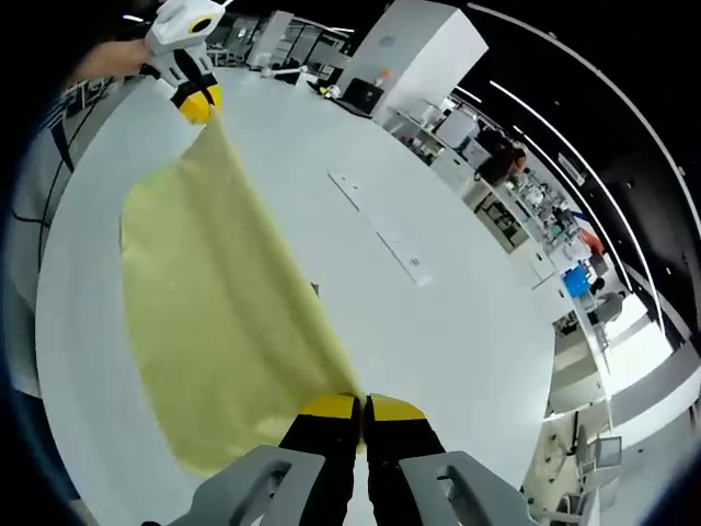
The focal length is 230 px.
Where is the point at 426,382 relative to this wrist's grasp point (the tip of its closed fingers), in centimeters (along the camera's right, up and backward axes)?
(7.5, -7.0, -14.2)

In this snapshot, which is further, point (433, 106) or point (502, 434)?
point (433, 106)

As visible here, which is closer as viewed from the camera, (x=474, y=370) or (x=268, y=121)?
(x=474, y=370)

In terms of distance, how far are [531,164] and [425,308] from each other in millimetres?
6784

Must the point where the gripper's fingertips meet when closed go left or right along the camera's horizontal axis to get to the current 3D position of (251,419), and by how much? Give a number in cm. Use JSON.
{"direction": "left", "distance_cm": 9.3}

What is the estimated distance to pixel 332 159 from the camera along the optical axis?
1.595 feet

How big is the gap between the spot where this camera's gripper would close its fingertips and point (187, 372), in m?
0.149

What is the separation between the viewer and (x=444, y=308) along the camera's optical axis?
14.55 inches

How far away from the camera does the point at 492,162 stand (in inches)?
66.09

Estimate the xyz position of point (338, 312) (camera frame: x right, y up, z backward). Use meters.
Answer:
(-0.023, -0.032, -0.268)

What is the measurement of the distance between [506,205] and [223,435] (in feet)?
7.656

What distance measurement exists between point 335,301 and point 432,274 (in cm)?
21.1

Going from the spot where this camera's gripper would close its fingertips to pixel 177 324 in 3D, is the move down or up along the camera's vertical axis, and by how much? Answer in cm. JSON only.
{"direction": "up", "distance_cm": 2.1}

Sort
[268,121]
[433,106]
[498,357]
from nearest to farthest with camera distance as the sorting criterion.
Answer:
[498,357]
[268,121]
[433,106]

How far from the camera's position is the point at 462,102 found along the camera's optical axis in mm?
4211

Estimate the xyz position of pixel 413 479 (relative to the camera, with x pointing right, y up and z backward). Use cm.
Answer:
(1.5, -5.3, -4.5)

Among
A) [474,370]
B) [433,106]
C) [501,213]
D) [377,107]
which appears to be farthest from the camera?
[501,213]

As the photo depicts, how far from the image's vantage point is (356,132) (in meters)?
0.712

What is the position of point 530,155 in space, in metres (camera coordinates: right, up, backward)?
(4.575, 3.476, -4.190)

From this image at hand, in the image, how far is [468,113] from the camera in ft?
5.368

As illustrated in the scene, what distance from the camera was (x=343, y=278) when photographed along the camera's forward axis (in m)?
0.301

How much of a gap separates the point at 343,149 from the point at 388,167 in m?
0.148

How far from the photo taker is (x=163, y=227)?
0.176 meters

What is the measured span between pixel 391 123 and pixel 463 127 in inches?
39.60

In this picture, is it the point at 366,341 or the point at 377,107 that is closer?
the point at 366,341

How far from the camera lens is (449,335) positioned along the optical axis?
33.8 cm

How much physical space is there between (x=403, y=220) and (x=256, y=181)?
0.297m
